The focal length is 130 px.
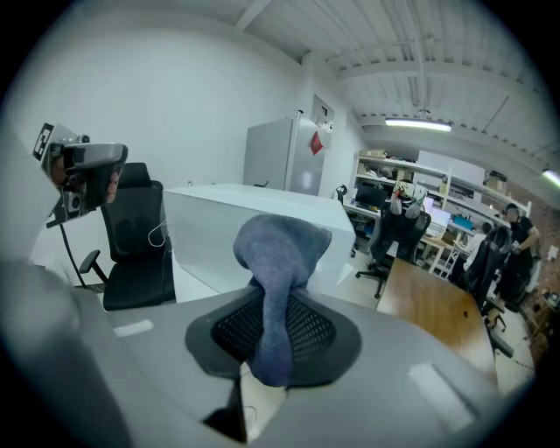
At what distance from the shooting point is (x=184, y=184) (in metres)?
0.959

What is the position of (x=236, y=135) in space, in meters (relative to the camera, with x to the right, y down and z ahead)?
(-0.400, -0.817, 1.088)

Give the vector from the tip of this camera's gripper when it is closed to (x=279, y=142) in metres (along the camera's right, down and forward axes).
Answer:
(0.010, -0.614, 0.745)

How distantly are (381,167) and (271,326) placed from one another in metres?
3.931

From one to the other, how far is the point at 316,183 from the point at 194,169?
107.4 centimetres

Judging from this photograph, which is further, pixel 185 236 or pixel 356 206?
pixel 356 206

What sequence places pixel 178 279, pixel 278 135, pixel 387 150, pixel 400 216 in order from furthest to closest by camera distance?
pixel 387 150 → pixel 400 216 → pixel 278 135 → pixel 178 279

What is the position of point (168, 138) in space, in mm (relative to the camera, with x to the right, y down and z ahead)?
(-869, -652, 752)

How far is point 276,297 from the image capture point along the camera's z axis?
0.094m

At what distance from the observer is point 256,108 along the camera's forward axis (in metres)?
1.090

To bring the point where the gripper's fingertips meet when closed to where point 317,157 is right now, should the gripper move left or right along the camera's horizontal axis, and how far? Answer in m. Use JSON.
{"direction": "right", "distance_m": 0.325}

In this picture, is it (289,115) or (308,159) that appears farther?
(289,115)

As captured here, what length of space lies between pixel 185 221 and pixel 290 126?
2.801 feet

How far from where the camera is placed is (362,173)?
2.621 m

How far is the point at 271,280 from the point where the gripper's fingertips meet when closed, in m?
0.013

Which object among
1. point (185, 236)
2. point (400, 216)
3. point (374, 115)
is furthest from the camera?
point (374, 115)

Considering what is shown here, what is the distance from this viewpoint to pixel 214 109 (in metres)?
0.878

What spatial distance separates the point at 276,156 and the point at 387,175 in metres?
3.318

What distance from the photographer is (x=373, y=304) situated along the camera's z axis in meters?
1.153

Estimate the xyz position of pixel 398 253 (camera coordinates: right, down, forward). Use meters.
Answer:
(1.206, 0.321, 1.046)

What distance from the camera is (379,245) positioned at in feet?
4.128

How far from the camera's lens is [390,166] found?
234.6 cm

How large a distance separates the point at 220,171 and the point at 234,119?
1.688 ft

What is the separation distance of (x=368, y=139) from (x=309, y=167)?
10.224 feet

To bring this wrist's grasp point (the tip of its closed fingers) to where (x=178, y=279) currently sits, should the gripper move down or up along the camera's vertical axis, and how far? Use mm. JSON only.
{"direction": "down", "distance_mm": 130}

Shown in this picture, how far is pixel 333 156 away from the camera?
1756 mm

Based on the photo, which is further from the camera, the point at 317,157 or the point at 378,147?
the point at 378,147
